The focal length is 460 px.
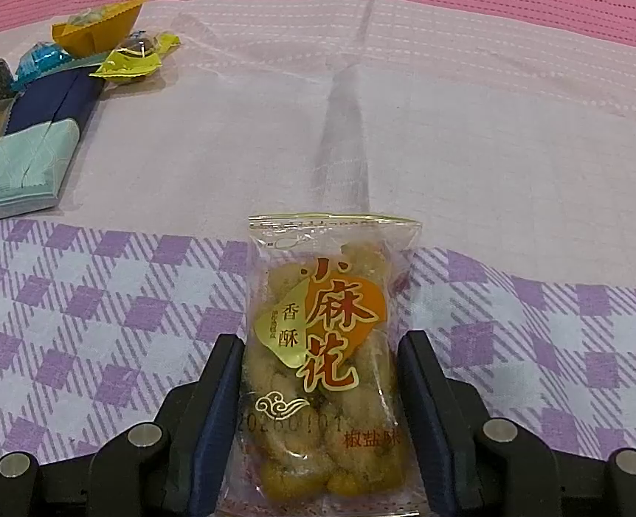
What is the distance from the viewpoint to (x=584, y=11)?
307 millimetres

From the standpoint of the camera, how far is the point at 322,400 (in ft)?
0.316

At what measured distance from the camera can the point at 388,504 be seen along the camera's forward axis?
91mm

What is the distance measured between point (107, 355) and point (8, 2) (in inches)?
22.23

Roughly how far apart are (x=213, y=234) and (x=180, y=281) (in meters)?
0.022

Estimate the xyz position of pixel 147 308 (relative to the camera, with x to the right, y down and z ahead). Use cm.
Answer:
(-5.5, 1.7, 14.0)

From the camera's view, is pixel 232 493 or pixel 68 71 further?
pixel 68 71

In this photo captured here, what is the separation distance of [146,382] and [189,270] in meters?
0.042

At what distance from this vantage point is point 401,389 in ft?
0.330

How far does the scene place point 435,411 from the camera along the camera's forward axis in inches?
3.26

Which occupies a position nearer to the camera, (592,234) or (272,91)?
(592,234)

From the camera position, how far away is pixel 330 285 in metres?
0.111

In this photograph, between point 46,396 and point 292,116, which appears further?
point 292,116

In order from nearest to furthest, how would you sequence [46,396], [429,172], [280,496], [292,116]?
[280,496] < [46,396] < [429,172] < [292,116]

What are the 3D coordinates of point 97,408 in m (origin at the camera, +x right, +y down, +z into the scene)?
(-0.065, 0.045, 0.118)

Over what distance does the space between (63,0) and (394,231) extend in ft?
1.509

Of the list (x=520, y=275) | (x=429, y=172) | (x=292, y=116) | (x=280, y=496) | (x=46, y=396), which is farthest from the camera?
(x=292, y=116)

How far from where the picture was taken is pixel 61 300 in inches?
5.56

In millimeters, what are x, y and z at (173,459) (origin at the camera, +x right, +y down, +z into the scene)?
(-25, 36, 72)

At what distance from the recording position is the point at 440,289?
0.457ft

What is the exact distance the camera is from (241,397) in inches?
3.99

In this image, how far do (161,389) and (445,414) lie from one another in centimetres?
8.1

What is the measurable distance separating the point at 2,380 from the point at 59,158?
0.100m
